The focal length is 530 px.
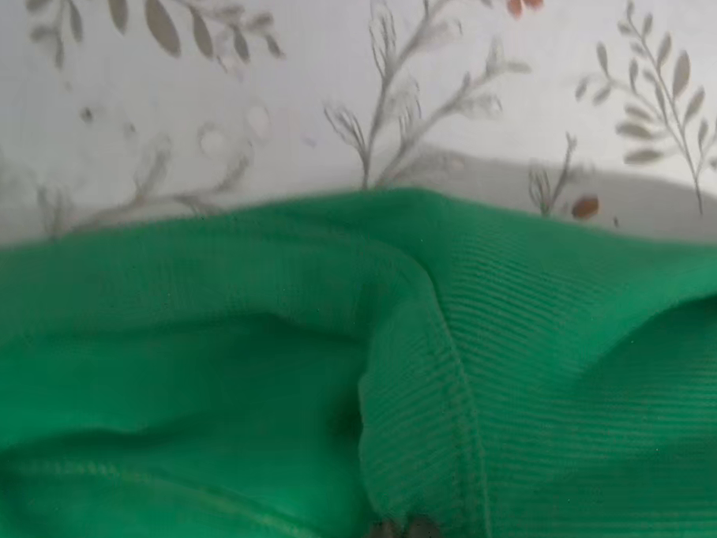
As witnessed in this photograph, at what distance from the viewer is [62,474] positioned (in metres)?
0.122

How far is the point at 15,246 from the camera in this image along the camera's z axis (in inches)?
5.09

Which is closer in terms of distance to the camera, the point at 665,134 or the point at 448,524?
the point at 448,524

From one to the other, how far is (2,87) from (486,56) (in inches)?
4.44

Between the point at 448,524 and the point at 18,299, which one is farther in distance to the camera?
the point at 18,299

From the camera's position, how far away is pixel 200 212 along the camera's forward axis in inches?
5.21

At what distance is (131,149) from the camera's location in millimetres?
131

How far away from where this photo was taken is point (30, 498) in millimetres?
121

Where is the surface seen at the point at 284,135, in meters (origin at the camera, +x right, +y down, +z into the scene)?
(-0.017, -0.031, 0.131)

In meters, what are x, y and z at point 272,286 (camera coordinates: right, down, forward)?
(-0.019, 0.003, 0.122)

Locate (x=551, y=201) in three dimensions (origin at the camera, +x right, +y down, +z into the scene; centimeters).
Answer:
(5.1, -1.7, 13.4)

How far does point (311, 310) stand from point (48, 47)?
82 mm

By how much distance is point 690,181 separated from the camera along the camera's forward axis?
13.4 centimetres

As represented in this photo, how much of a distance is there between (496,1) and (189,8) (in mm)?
74

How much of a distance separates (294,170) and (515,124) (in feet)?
0.186

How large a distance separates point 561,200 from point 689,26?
0.182 ft

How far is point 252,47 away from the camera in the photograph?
129 millimetres

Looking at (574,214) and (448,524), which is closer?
(448,524)

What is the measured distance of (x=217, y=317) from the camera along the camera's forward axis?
0.410 feet

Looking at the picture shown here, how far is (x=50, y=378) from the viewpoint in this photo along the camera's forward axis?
12.4 centimetres

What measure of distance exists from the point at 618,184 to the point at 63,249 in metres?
0.136
